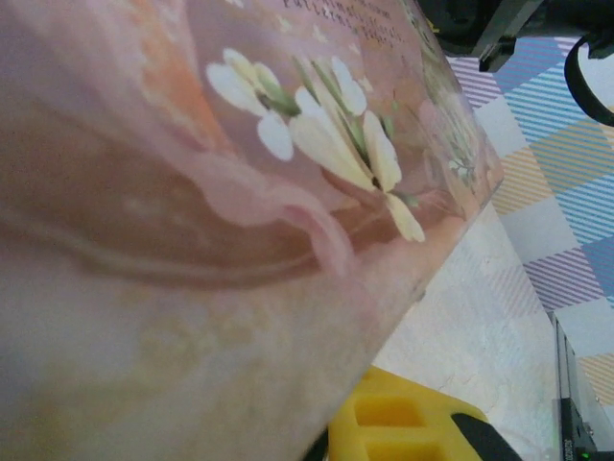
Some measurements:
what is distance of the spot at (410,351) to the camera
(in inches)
8.4 inches
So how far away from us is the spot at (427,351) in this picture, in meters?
0.230 meters
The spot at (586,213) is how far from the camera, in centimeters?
56.1 centimeters
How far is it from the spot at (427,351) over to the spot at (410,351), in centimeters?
2.3 centimeters
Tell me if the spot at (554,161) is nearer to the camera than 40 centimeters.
No
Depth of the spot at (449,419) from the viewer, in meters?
0.061 meters
